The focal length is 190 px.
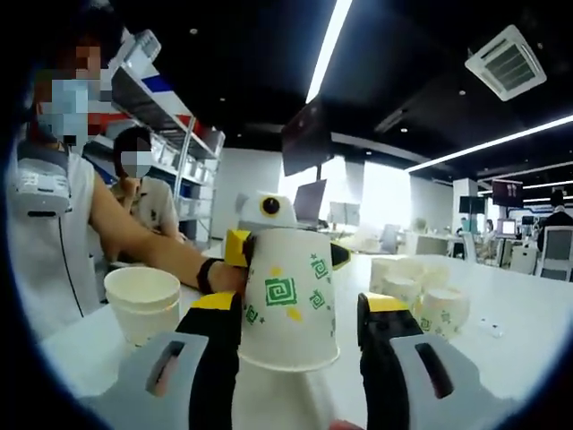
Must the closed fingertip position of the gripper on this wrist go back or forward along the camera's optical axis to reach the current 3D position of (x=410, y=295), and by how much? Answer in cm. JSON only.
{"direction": "forward", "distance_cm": 6.6}

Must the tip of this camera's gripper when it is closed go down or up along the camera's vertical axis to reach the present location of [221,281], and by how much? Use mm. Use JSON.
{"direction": "down", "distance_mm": 59}

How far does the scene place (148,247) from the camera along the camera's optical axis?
1.037 ft

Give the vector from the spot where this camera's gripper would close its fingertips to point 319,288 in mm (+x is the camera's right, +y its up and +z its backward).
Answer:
(1, 10, 28)

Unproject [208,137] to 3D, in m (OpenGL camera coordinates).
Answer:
(-1.741, 1.370, -3.228)

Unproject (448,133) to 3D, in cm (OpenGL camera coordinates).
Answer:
(328.9, 162.6, -290.3)

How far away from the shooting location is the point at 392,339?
0.051 m

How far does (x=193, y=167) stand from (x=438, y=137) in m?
4.907

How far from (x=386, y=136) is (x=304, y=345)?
4739mm

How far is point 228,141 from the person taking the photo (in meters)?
4.767

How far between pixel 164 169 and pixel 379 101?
3.413 meters

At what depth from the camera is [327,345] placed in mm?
87

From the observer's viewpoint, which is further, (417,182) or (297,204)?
(417,182)

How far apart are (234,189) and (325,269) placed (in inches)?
194.23

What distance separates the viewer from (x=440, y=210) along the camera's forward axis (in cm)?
516.8

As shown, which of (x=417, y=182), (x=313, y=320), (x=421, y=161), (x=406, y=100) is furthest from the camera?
(x=417, y=182)

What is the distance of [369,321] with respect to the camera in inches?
2.60

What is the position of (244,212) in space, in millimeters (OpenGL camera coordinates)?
(-68, -6, -240)

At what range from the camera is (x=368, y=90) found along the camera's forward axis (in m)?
2.522

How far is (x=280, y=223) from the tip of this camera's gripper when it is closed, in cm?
12.5

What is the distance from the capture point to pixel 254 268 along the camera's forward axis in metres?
0.108

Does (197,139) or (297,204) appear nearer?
(297,204)

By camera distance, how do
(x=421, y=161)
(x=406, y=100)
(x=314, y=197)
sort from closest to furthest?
(x=314, y=197) < (x=406, y=100) < (x=421, y=161)

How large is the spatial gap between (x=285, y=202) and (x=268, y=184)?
15.372 ft

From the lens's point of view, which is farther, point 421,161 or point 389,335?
point 421,161

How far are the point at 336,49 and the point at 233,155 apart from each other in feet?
12.579

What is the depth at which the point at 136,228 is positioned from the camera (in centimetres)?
33.4
